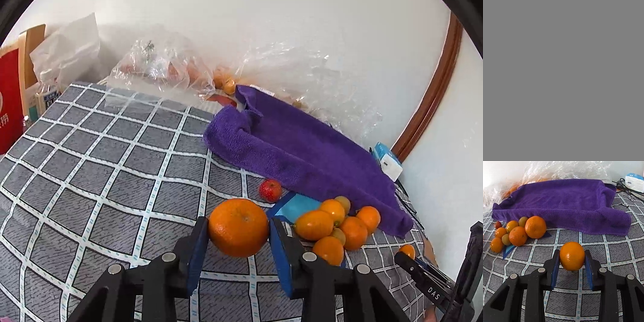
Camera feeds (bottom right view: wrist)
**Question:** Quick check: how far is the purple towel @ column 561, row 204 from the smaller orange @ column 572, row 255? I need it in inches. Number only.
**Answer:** 6.9

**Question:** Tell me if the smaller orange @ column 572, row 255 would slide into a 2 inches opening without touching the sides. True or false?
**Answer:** true

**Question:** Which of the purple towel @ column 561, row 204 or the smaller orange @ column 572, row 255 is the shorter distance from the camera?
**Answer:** smaller orange

